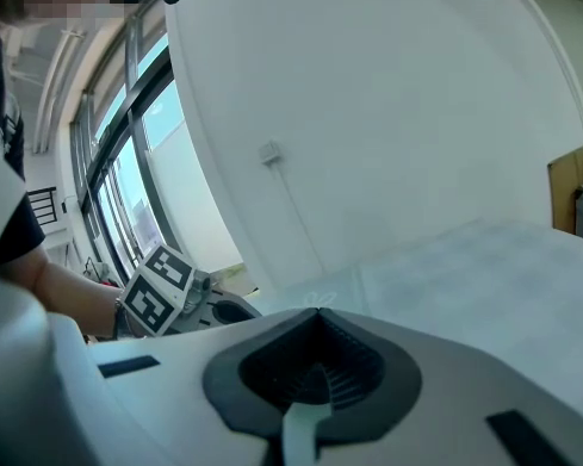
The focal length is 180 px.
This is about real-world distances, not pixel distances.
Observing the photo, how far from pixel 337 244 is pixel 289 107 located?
632mm

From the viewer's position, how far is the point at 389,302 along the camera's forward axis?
0.979 ft

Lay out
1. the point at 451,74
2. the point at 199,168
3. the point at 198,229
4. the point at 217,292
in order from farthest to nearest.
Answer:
1. the point at 198,229
2. the point at 199,168
3. the point at 451,74
4. the point at 217,292

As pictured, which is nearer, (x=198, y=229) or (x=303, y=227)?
(x=303, y=227)

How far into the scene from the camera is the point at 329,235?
77.1cm

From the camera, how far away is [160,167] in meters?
1.41

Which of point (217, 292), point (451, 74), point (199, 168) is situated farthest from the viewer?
point (199, 168)

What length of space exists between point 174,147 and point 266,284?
1319mm

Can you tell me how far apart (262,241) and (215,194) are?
1.093 feet

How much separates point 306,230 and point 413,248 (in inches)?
18.15

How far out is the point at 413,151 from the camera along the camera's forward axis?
1.845 feet

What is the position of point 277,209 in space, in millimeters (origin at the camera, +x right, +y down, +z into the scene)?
(-66, -107, 815)

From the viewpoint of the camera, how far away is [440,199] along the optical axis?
572 mm

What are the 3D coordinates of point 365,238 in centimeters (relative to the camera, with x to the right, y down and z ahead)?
(31.3, 2.8, 72.5)

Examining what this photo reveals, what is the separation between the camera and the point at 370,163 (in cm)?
63.4

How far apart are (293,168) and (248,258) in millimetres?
490

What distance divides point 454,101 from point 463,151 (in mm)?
217

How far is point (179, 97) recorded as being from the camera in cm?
80.4

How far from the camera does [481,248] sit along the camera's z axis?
0.26 meters

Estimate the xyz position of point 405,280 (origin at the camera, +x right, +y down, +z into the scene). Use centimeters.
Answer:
(23.5, 10.4, 32.5)

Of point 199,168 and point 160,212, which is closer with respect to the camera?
point 199,168

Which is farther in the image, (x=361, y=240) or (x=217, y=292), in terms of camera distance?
(x=361, y=240)

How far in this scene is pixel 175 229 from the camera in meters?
1.53
